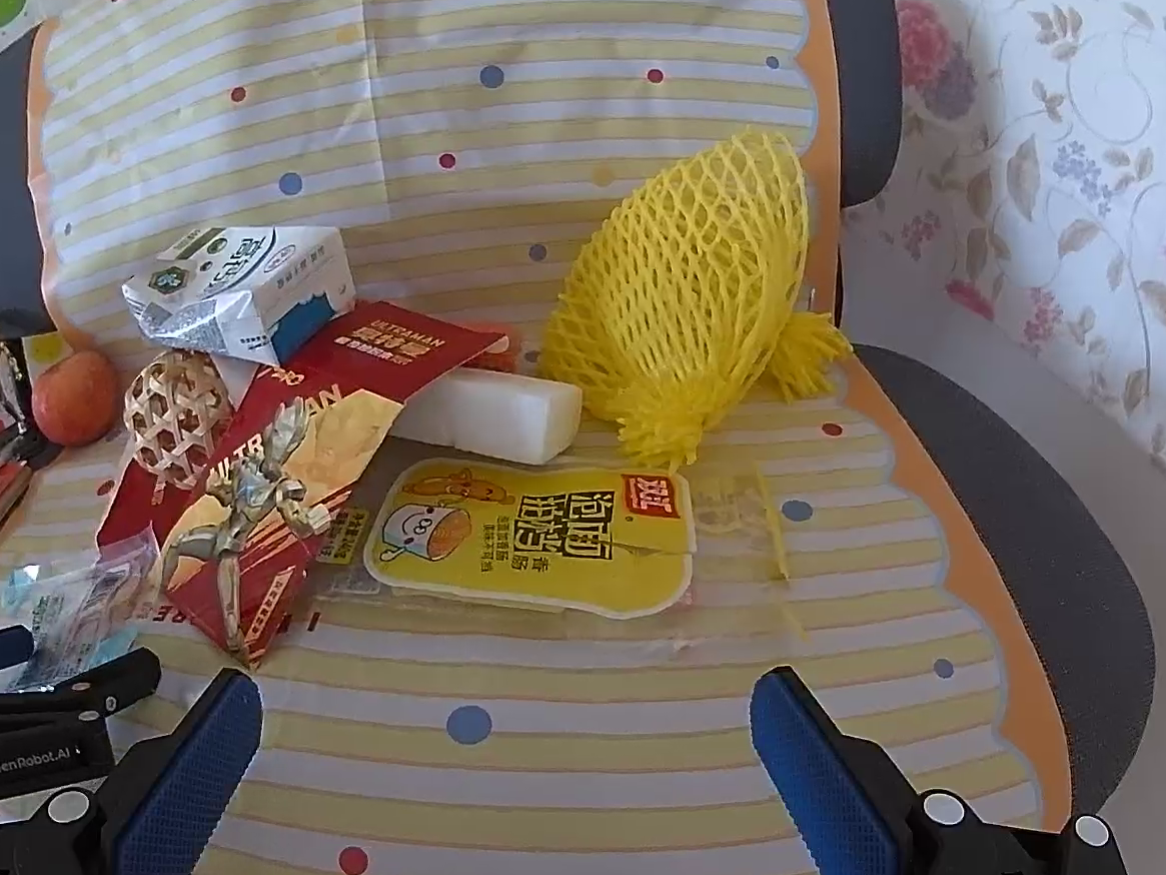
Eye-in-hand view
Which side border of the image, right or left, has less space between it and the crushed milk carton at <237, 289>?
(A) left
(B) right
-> A
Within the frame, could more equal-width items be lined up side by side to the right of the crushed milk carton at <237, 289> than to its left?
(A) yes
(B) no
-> A
